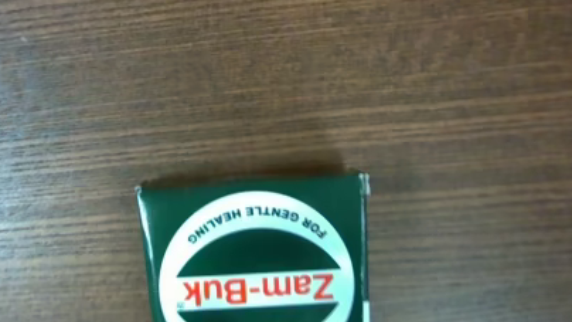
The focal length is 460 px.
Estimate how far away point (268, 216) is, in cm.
12.8
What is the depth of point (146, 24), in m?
0.15
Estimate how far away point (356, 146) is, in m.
0.15
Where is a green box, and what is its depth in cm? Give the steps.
Pixel: (254, 243)
Edge pixels: (149, 284), (366, 276)
Size in pixels = √((366 − 149)² + (284 − 276)²) = 217 px
True size ≈ 6.2 cm
Depth = focal length × true size ÷ size in pixels = 460 × 6.2 ÷ 217 = 13.1 cm
